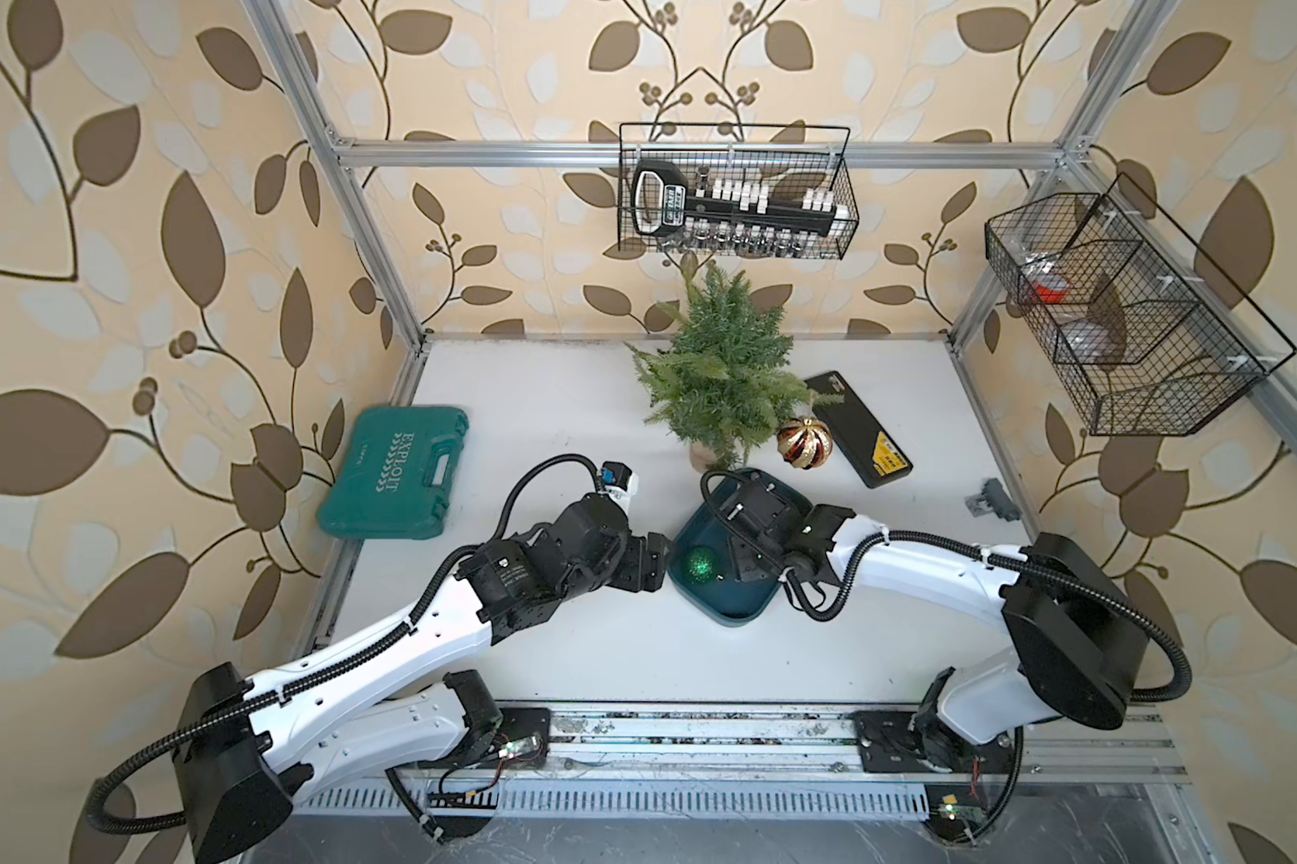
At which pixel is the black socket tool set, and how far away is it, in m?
(669, 200), 0.860 m
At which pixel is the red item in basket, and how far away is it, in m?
(1043, 295), 0.832 m
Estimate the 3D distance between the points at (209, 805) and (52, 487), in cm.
34.6
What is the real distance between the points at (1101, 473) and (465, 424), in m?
1.063
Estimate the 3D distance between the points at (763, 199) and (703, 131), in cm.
18.5
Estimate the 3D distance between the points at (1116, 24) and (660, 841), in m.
1.248
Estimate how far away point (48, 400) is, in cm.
53.3
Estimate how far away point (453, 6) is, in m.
0.798
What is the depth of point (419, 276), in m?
1.158
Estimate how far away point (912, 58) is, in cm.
84.3
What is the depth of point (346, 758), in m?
0.509
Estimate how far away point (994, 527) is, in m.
0.956
